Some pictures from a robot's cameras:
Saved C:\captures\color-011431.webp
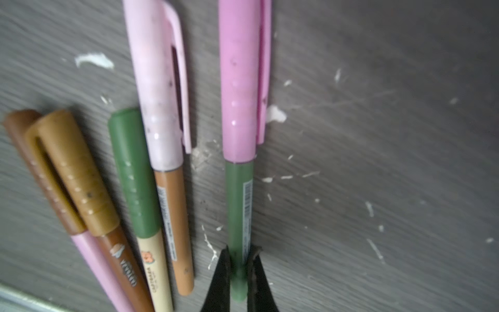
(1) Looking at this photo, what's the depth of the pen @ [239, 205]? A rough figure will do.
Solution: 8 centimeters
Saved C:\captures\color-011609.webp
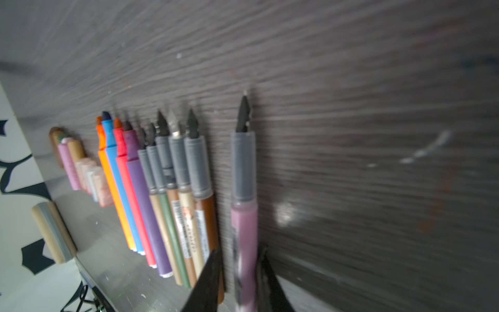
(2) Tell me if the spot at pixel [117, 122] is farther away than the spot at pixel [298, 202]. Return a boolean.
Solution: true
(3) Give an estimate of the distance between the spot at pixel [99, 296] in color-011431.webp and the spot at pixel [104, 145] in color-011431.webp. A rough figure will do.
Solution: 12 centimeters
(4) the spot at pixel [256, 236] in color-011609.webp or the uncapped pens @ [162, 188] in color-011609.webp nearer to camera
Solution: the spot at pixel [256, 236] in color-011609.webp
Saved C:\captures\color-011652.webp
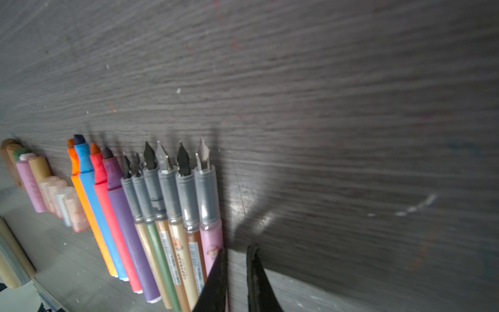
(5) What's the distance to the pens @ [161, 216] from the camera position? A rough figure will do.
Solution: 10 centimeters
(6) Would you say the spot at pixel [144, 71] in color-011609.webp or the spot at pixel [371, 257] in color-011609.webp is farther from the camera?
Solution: the spot at pixel [144, 71] in color-011609.webp
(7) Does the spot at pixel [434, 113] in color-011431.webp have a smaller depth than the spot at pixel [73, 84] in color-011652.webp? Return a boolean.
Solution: true
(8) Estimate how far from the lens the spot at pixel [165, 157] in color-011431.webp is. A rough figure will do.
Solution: 7 centimeters
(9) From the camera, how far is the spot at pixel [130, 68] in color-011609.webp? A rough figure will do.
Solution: 11 centimeters
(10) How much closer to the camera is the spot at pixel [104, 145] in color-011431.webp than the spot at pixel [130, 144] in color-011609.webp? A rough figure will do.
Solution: 4 centimeters
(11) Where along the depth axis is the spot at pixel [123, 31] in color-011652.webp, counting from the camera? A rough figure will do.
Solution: 9 centimeters
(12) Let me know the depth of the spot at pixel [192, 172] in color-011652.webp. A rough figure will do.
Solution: 9 centimeters
